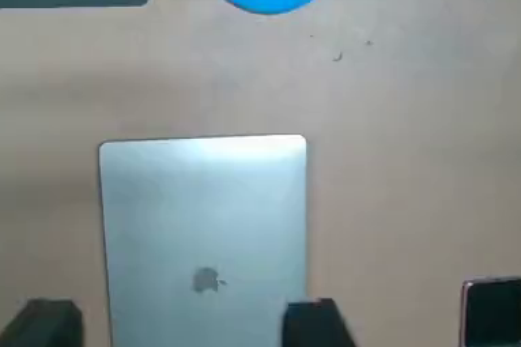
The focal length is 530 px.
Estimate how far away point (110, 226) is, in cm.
55.3
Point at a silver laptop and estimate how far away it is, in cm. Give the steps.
Location: (204, 212)
Endpoints: (108, 274), (305, 266)
Size in the image = √((305 - 108)² + (274 - 266)²) = 197 px
True size ≈ 21.3 cm
Depth = focal length · true size / size in the image = 530 · 21.3 / 197 = 57.3 cm
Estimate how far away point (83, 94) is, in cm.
52.8
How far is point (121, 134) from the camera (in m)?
0.538
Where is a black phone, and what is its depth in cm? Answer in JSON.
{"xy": [494, 301], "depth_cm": 59.9}
